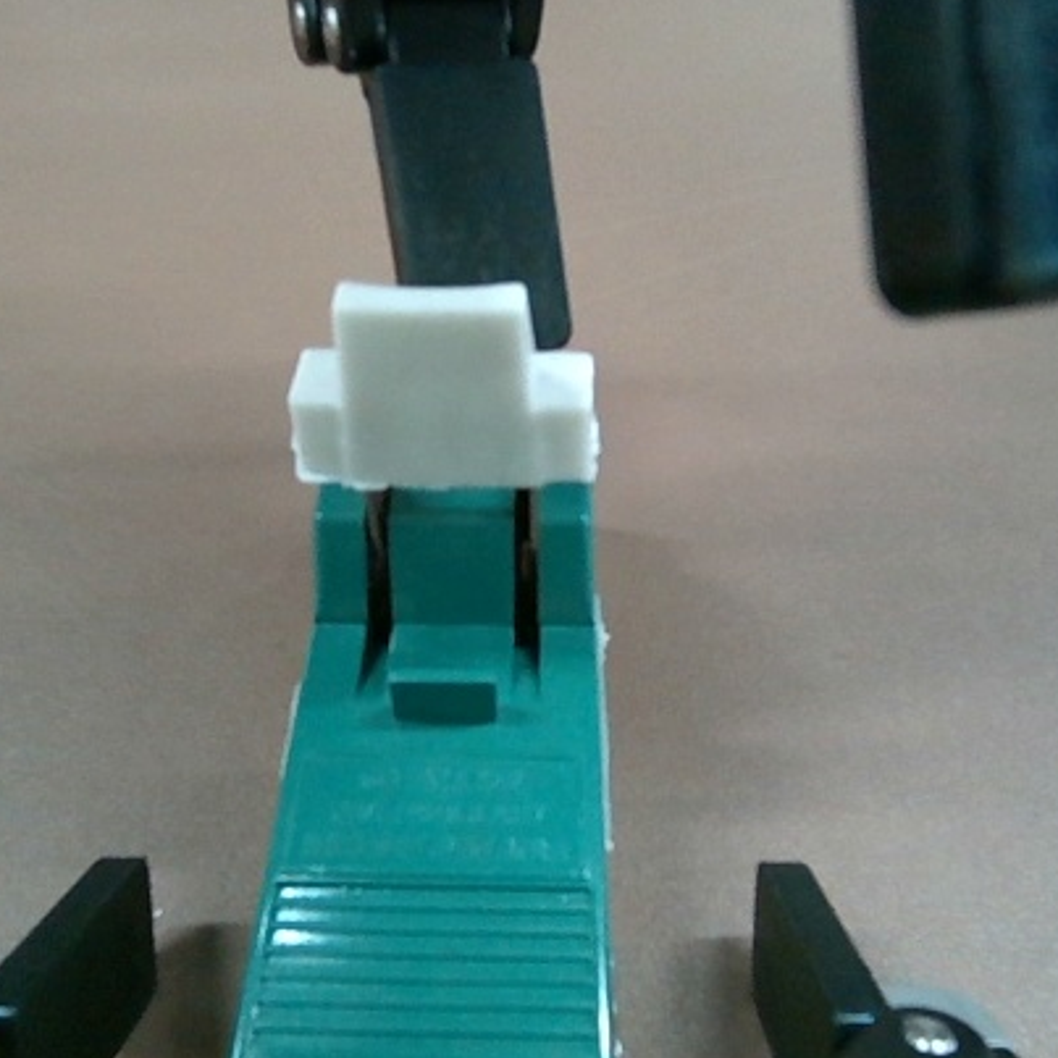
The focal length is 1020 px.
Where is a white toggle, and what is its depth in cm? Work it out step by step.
Position in the image: (439, 400)
Edge pixels: (290, 385), (594, 385)
Size in pixels = 594 - 290 = 304 px
Real size ≈ 4.0 cm
Distance from the camera = focal length · real size / size in pixels = 1020 · 4.0 / 304 = 13.4 cm
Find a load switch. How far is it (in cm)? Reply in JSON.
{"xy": [431, 872], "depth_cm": 12.4}
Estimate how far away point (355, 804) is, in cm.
13.0
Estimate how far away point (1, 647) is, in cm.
18.7
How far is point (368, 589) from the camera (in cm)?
15.0
